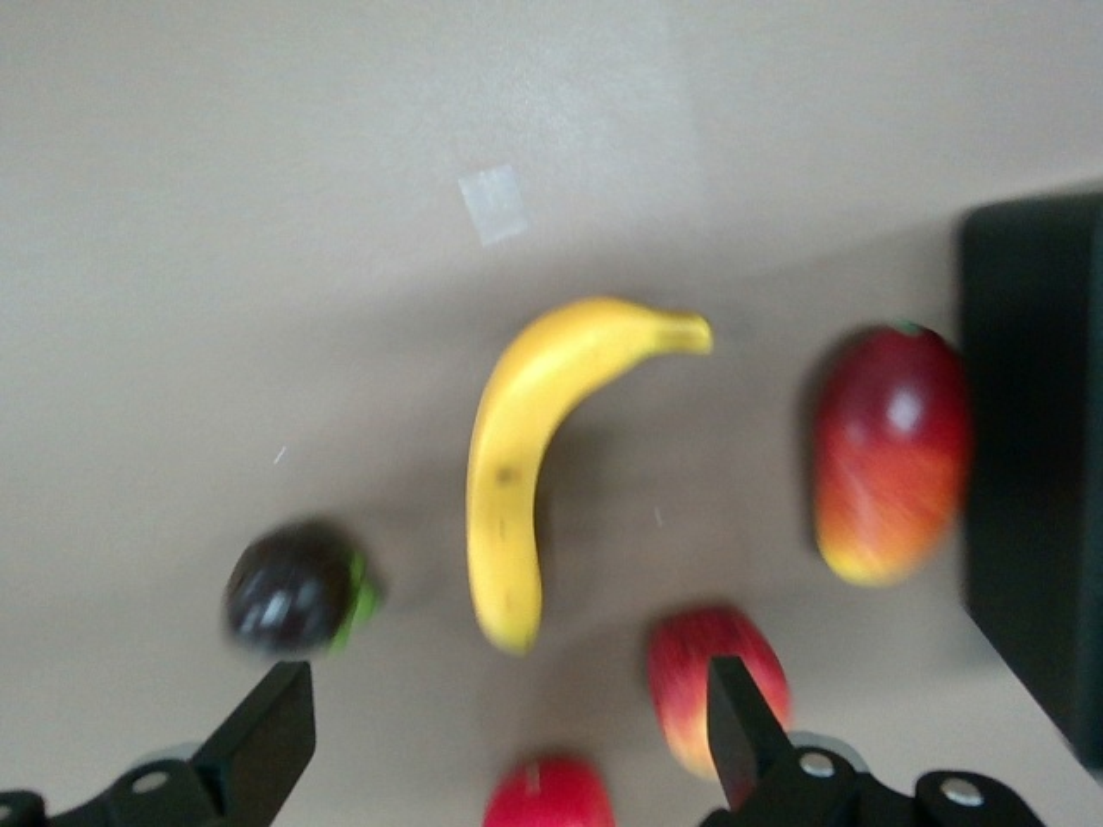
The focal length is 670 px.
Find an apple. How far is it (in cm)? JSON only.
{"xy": [554, 791], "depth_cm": 35.7}
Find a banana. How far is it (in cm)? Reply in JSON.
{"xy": [588, 343], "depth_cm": 28.4}
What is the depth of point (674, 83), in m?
0.279
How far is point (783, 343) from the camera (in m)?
0.315
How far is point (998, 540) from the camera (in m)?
0.309
